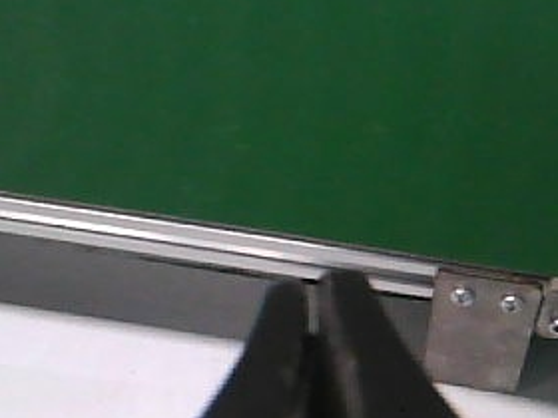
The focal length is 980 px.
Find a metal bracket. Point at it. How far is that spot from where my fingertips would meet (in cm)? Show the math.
Where the fingertips would meet: at (333, 355), depth ≈ 11.7 cm
Metal bracket: at (481, 313), depth ≈ 31.8 cm
Ahead = object depth - fingertip depth = 31.8 - 11.7 = 20.1 cm
Right of the fingertips ≈ 5.3 cm
Down from the fingertips ≈ 4.2 cm
Total distance = √(ahead² + right² + down²) = √(20.1² + 5.3² + 4.2²) = 21.2 cm
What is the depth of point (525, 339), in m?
0.32
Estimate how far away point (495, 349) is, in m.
0.33
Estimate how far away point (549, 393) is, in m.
0.35
